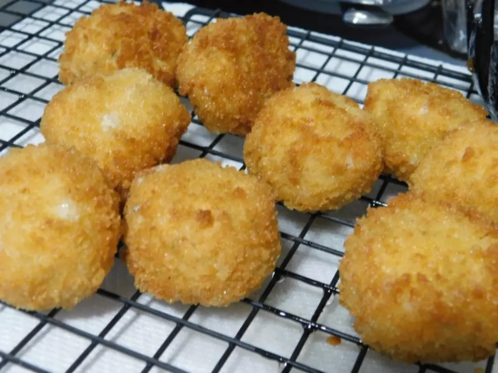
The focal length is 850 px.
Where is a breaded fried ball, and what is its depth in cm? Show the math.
Pixel: (200, 233)
Edges: (126, 221), (280, 245)
Apparent size = sqrt((280 - 126)**2 + (245 - 221)**2) = 156 px
Actual size ~ 4.6 cm
Distance from the camera = focal length * actual size / apparent size = 850 * 4.6 / 156 = 25.1 cm
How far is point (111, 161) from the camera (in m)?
0.270
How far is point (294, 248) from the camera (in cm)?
26.9
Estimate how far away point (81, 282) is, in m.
0.245
